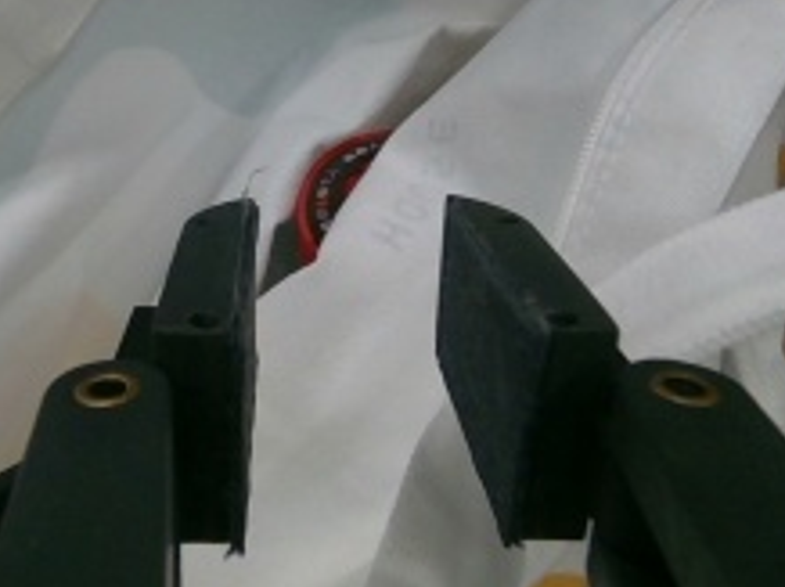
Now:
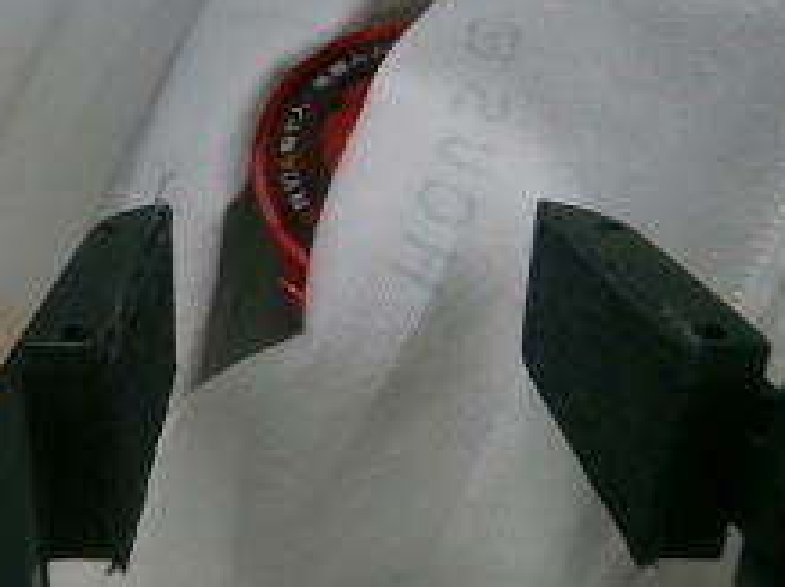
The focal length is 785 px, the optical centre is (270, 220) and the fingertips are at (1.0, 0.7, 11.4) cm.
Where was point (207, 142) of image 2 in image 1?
[275, 173]
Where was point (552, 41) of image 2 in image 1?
[474, 126]
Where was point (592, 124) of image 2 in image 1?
[495, 169]
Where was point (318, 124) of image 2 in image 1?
[343, 181]
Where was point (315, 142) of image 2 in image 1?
[340, 191]
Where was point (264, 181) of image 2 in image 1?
[304, 213]
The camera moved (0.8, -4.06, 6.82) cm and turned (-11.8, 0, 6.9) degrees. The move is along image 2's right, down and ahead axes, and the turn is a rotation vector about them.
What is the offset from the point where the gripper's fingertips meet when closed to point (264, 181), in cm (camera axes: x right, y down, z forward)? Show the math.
In image 1: (304, 213)
Lens distortion: small
Without the rotation = (304, 213) rotated by (11.8, 0, -6.9) degrees = (294, 45)
Disparity in y = 45 - 181 = -136 px
Pixels from centre = 45 - 220 = -175 px
Depth = (focal length * move down - pixels from centre * move ahead) / disparity = (785 * (-4.06) - (-175) * 6.82) / (-136) = (-3187.1 - (-1193.5)) / (-136) = -1993.6 / (-136) = 14.7 cm
Right of the camera = (x - centre x) * depth / focal length = (264 - 270) * 14.7 / 785 = -0.1 cm
Down from the camera = (y - centre y) * depth / focal length = (181 - 220) * 14.7 / 785 = -0.7 cm
Offset = (right, down, depth) - fingertips = (-0.1, -0.7, 14.7) - (1.0, 0.7, 11.4) = (-1.1, -1.4, 3.3) cm
Between the fingers? no
